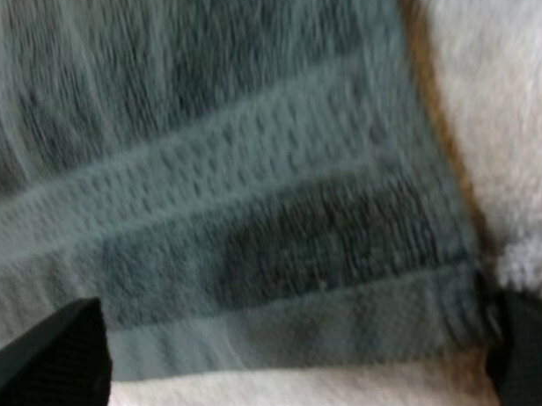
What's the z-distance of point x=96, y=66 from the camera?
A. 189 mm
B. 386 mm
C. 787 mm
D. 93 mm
A.
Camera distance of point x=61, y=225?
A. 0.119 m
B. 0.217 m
B.
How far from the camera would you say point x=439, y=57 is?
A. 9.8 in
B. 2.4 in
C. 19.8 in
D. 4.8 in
D.
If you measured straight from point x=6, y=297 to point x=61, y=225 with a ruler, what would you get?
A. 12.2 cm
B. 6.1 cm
B.
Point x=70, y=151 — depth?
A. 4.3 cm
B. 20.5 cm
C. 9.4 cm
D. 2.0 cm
B.
